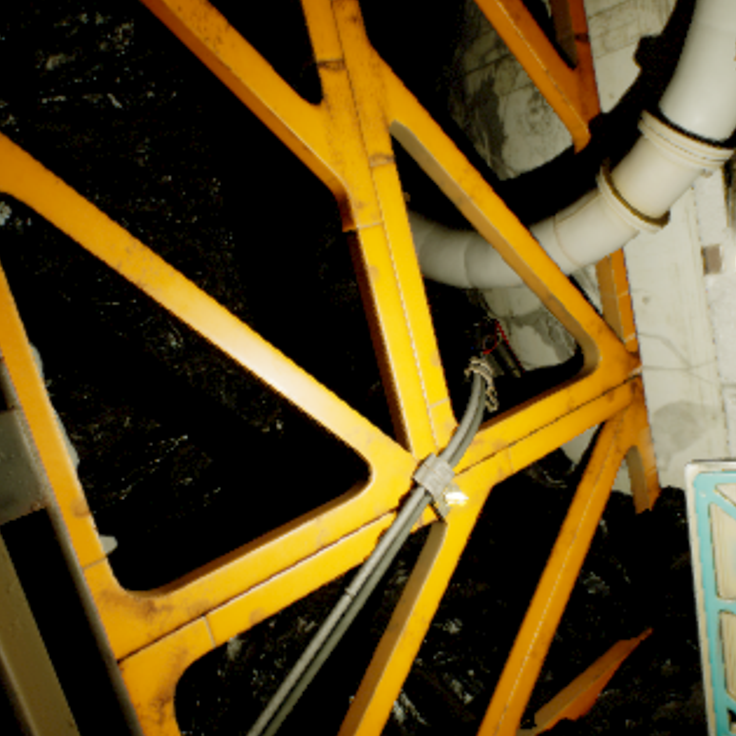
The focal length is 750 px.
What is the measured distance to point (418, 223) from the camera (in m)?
6.42

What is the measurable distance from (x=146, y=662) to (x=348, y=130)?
3.12m

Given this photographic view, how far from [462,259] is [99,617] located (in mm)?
3905

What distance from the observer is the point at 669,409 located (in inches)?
244

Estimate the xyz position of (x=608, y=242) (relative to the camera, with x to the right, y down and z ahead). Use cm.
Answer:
(168, -85, 537)

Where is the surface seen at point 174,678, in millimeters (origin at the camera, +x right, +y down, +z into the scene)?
(-997, 1611, 3736)

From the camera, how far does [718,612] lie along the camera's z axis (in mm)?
5032

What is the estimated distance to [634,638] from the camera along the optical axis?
20.8 ft

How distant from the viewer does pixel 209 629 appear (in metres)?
3.86

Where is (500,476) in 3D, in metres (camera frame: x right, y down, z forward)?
(0.92, 0.78, 5.23)

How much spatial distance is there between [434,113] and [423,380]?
3.27 meters

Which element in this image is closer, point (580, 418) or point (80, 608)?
point (80, 608)

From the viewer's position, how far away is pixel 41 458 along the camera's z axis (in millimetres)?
3325

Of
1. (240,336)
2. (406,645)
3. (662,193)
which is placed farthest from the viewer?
(662,193)

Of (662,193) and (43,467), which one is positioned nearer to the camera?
(43,467)

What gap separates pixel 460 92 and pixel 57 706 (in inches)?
228

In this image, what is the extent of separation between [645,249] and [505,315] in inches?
63.1

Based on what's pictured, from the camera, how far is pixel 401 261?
4.70m

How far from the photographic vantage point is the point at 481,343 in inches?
232

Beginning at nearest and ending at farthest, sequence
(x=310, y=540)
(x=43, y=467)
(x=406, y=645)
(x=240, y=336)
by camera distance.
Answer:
(x=43, y=467), (x=240, y=336), (x=310, y=540), (x=406, y=645)

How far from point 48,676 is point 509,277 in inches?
165

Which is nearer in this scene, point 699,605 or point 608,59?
point 699,605

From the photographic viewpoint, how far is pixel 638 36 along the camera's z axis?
5.55m
